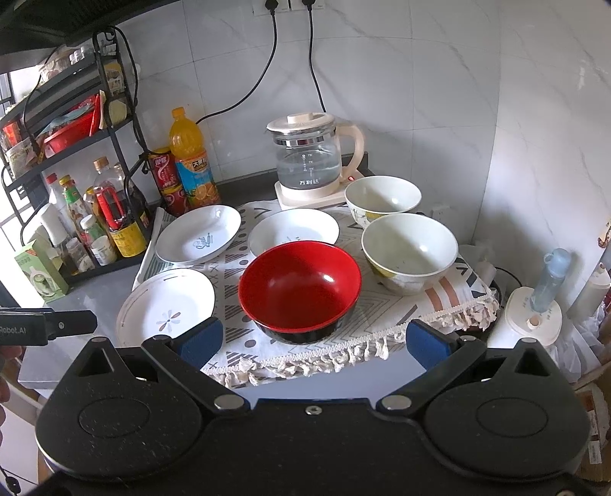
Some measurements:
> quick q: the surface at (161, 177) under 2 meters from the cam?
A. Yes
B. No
A
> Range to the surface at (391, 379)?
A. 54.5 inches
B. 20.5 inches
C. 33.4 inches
B
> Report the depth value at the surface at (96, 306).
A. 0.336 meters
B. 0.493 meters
B
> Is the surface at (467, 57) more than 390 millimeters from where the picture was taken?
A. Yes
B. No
A
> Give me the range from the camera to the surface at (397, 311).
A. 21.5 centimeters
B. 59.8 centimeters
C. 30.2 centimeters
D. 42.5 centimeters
D
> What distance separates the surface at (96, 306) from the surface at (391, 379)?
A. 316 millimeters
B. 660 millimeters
B
